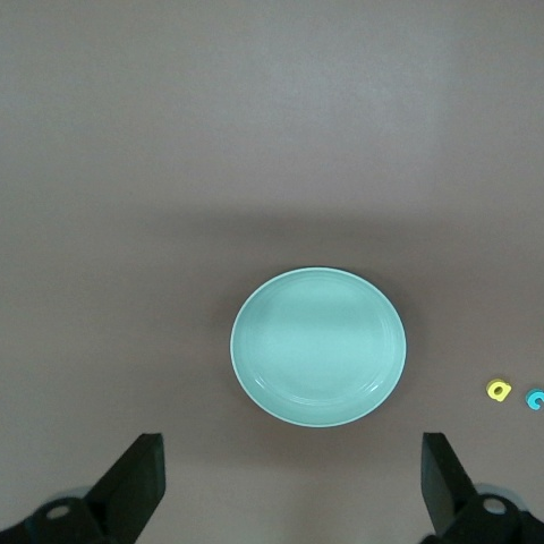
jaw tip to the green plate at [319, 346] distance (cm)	35.6
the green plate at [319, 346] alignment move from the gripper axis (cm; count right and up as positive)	[0.6, -5.1]
